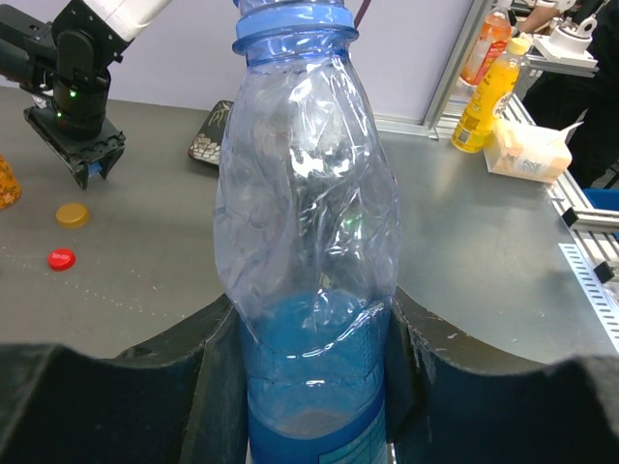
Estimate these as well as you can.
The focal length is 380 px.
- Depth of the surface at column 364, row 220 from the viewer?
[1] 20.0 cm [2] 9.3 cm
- [2] 9.3 cm
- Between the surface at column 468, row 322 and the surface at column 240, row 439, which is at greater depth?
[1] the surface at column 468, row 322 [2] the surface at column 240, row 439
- [1] the surface at column 468, row 322
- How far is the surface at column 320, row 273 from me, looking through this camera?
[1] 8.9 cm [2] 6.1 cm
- [1] 8.9 cm
